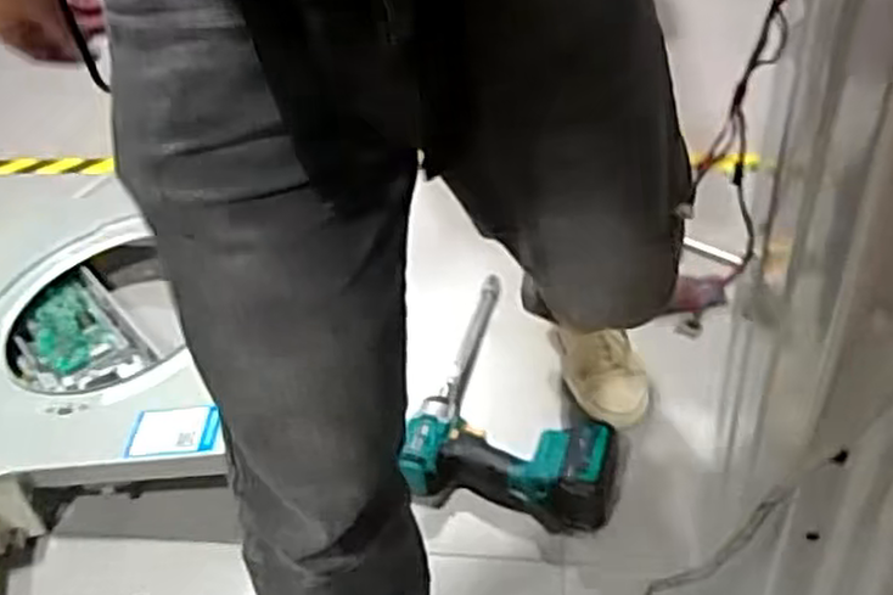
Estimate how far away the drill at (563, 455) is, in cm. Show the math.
Edge pixels: (496, 278), (498, 506)
Actual size ~ 29.9 cm
Size in the image = sqrt((498 - 496)**2 + (506 - 278)**2) = 228 px
Focal length ~ 880 px
Distance = focal length * actual size / size in the image = 880 * 29.9 / 228 = 115.4 cm
